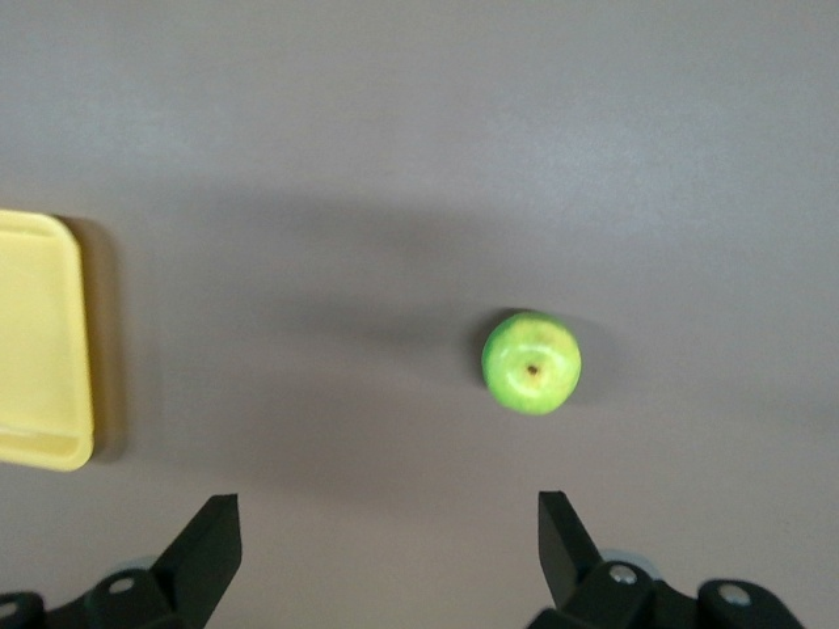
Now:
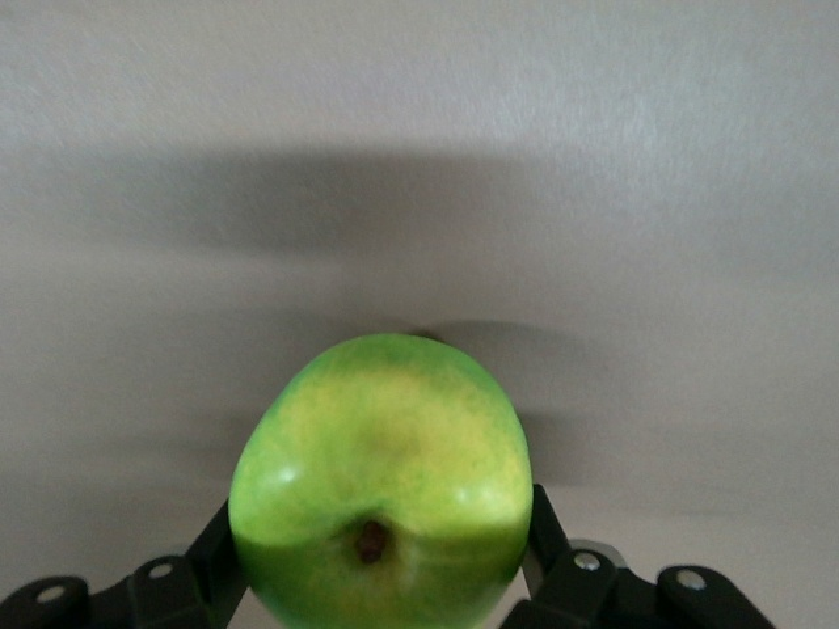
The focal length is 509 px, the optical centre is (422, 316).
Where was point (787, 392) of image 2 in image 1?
[674, 335]
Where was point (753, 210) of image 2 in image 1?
[662, 265]
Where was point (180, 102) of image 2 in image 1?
[461, 210]
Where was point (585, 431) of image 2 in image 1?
[596, 345]
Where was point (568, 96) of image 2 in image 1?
[598, 221]
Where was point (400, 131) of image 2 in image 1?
[538, 227]
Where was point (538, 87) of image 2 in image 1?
[588, 217]
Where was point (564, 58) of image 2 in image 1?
[598, 209]
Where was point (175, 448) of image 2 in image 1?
[428, 340]
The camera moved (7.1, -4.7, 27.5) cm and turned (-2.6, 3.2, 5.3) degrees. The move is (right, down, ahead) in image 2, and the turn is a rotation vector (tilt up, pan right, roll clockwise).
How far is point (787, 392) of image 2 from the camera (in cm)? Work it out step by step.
Match in image 1: (674, 335)
Lens distortion: small
Corrected for the turn = (674, 335) rotated by (2.6, -3.2, -5.3) degrees = (639, 290)
Shift in x = 639 - 787 = -148 px
Pixels from centre = 639 - 422 = 217 px
Depth = (focal length * move right - pixels from centre * move ahead) / shift = (509 * 7.1 - 217 * 27.5) / (-148) = (3613.9 - 5967.5) / (-148) = -2353.6 / (-148) = 15.9 cm
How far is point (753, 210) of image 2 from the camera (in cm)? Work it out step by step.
Match in image 1: (662, 265)
Lens distortion: small
Corrected for the turn = (662, 265) rotated by (2.6, -3.2, -5.3) degrees = (623, 223)
Shift in x = 623 - 753 = -130 px
Pixels from centre = 623 - 422 = 201 px
Depth = (focal length * move right - pixels from centre * move ahead) / shift = (509 * 7.1 - 201 * 27.5) / (-130) = (3613.9 - 5527.5) / (-130) = -1913.6 / (-130) = 14.7 cm
